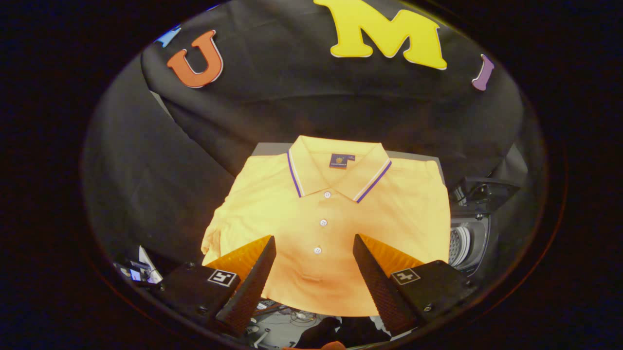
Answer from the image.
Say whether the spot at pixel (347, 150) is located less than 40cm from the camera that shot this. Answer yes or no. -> Yes
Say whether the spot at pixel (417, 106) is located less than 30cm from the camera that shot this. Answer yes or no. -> No
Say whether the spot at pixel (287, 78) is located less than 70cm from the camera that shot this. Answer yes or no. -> Yes
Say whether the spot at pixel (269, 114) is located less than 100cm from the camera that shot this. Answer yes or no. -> Yes
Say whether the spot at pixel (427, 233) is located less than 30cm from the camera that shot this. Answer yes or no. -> Yes
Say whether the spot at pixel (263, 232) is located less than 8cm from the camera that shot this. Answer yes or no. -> No
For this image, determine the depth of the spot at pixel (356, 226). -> 17.8cm
